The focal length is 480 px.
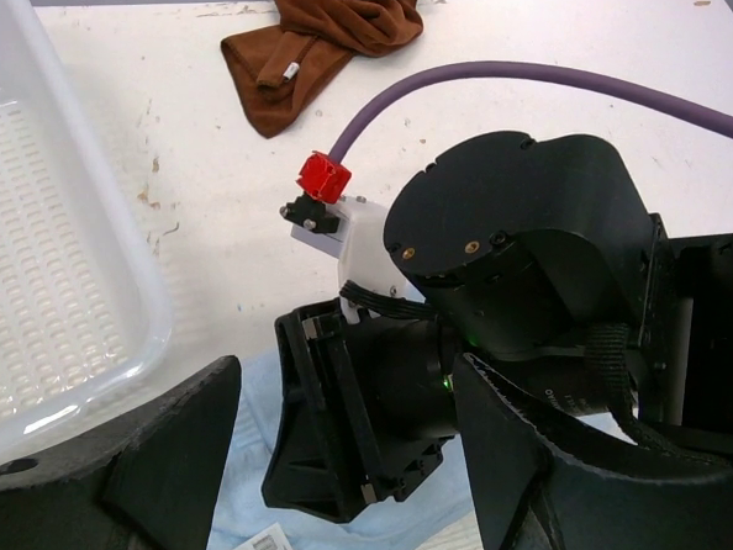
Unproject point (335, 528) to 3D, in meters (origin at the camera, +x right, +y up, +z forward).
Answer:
(-0.022, -0.176, 0.331)

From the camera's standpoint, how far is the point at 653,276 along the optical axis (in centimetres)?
14.9

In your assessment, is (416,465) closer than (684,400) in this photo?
No

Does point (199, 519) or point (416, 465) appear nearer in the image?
point (199, 519)

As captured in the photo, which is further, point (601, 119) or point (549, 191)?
point (601, 119)

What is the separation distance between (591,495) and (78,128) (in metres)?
0.36

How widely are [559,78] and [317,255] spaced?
0.26 metres

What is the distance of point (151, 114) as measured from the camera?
0.45 metres

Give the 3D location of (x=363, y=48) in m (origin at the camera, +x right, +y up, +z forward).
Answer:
(-0.003, 0.236, 0.503)

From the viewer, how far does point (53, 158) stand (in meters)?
0.41

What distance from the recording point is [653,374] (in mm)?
143

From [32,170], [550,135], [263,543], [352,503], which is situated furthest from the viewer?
[550,135]

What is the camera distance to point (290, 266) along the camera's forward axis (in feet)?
1.35

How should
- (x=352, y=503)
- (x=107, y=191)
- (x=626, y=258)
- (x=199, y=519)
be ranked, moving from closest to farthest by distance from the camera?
(x=199, y=519)
(x=626, y=258)
(x=352, y=503)
(x=107, y=191)

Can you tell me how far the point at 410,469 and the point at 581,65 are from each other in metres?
0.54

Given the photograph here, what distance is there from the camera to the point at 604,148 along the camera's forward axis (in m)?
0.13

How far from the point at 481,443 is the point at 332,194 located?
0.490ft

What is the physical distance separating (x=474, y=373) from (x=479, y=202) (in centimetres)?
5.2

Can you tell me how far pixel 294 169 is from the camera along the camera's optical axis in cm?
45.2

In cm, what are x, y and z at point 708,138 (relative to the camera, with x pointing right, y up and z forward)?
(41.0, 16.3, 56.5)

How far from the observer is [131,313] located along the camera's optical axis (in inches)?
14.52

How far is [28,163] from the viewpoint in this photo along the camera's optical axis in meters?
0.40

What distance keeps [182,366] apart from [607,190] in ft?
1.07
